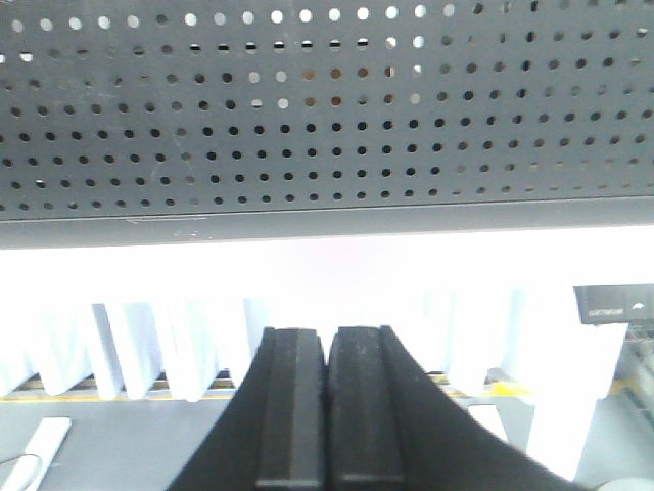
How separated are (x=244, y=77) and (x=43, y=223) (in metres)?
0.17

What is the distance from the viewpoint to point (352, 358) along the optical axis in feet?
0.32

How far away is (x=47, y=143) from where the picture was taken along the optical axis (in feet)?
1.02

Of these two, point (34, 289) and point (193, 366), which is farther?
point (193, 366)

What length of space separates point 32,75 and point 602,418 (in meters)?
1.42

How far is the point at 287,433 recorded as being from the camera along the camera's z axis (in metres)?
0.08

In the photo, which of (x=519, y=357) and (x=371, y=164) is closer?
(x=371, y=164)

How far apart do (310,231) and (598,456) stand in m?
1.17

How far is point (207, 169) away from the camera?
0.32 metres

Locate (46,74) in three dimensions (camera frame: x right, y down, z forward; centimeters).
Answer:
(-16.1, -8.9, 29.2)

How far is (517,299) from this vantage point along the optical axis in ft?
4.05

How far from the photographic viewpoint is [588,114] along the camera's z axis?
312 mm

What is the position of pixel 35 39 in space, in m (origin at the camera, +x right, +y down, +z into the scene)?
(-0.162, -0.106, 0.283)

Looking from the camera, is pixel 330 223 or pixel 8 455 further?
pixel 8 455

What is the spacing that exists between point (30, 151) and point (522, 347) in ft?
4.15

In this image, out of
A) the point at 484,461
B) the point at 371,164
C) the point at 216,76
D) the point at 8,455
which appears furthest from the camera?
the point at 8,455

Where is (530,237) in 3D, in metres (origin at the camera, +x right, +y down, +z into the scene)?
(0.140, 0.006, 0.350)

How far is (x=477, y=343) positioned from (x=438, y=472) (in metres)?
1.27

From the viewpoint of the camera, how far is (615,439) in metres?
1.22

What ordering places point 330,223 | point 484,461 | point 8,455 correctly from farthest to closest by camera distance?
point 8,455
point 330,223
point 484,461

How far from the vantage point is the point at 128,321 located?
122.4 centimetres

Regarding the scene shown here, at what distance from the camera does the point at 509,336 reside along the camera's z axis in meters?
1.30

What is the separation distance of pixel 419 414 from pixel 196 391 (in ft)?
4.39
